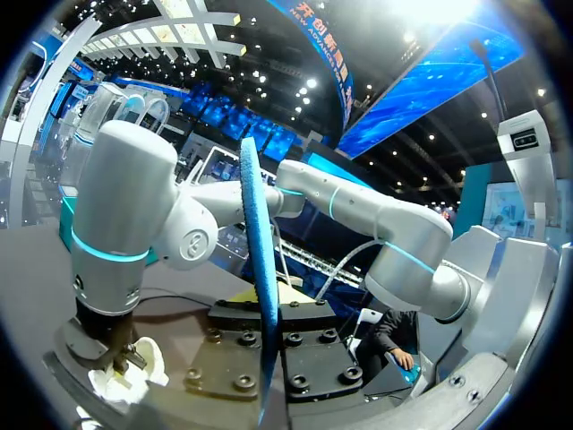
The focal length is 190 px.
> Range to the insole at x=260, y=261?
7.9 cm.
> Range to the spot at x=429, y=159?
432.1 cm.
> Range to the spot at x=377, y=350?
90.4 cm.
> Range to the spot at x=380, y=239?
32.5 cm.
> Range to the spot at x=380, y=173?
643.3 cm.
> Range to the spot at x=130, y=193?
11.6 cm.
